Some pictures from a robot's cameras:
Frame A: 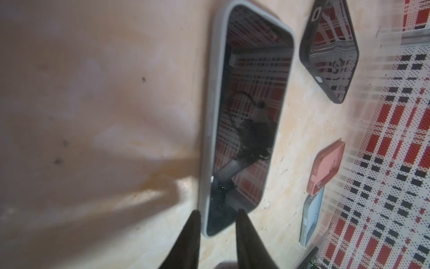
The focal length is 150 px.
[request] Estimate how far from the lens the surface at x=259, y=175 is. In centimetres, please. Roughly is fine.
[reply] 13 centimetres
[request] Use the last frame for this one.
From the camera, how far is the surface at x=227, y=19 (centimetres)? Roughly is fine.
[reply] 8 centimetres
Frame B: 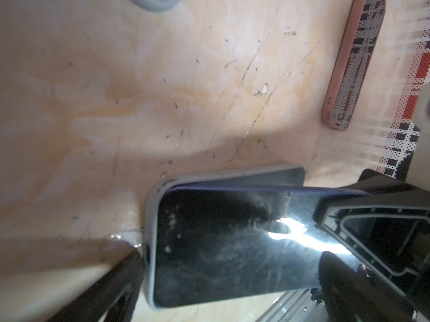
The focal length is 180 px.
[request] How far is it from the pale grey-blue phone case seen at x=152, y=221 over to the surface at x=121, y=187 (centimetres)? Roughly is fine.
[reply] 2 centimetres
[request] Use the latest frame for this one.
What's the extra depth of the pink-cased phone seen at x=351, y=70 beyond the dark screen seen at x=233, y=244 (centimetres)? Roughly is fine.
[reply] 8 centimetres
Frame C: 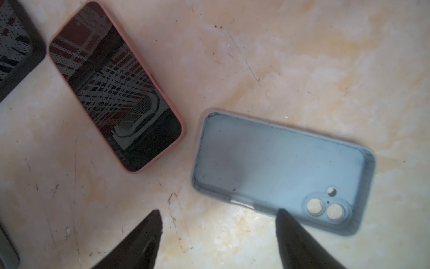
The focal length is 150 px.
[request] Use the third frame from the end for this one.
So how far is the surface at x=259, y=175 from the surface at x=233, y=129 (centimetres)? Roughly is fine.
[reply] 5 centimetres
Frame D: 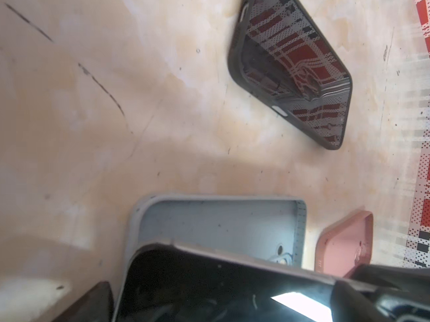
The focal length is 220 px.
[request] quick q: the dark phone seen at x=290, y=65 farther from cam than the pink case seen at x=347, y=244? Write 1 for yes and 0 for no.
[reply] 0
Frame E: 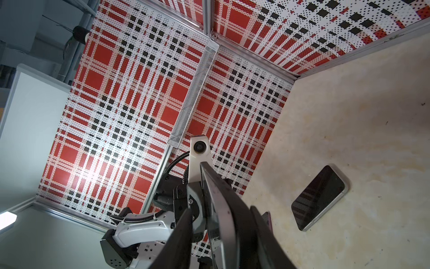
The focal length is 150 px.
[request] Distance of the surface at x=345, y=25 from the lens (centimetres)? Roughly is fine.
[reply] 40 centimetres
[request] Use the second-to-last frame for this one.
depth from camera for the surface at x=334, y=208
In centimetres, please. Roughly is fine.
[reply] 25 centimetres
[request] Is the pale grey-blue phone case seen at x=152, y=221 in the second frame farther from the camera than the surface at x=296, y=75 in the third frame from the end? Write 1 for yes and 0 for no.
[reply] 0
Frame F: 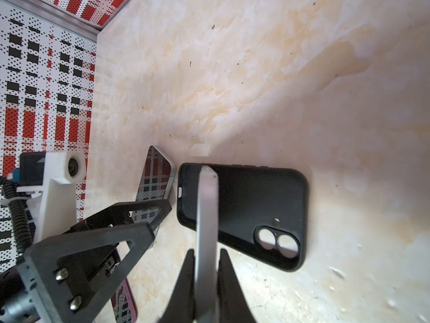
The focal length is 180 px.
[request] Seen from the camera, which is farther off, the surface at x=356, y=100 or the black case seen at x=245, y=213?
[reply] the black case seen at x=245, y=213
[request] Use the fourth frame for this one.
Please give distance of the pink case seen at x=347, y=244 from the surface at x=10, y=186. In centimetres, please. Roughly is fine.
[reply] 32 centimetres
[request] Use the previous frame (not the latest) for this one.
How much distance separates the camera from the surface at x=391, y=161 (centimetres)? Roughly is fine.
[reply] 24 centimetres
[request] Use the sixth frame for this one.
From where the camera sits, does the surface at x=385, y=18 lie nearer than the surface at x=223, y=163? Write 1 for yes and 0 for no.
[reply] 1
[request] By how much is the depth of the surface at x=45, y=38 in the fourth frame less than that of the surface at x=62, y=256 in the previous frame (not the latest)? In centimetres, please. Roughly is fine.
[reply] 70 centimetres
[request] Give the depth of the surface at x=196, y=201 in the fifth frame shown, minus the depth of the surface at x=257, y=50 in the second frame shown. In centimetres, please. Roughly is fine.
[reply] 11 centimetres
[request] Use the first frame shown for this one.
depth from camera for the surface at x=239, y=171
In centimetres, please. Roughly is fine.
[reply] 13 centimetres
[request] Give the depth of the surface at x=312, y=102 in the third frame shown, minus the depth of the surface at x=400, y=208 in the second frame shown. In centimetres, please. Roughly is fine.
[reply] 3 centimetres
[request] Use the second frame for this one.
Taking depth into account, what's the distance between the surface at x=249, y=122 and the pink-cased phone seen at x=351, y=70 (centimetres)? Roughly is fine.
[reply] 15 centimetres
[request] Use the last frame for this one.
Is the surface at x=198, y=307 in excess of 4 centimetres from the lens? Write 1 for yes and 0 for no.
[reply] 1
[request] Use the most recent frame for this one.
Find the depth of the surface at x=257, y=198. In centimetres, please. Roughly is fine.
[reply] 16 centimetres
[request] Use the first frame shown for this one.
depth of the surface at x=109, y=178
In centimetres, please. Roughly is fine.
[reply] 7 centimetres
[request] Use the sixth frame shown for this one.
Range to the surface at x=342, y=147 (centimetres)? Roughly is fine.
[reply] 13 centimetres
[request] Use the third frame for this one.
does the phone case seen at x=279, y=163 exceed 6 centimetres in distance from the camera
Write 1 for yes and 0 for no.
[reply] 1
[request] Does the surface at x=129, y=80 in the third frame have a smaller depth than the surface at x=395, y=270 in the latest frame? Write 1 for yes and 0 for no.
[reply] 0
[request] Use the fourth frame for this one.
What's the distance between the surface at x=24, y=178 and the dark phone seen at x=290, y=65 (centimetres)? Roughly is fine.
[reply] 16 centimetres
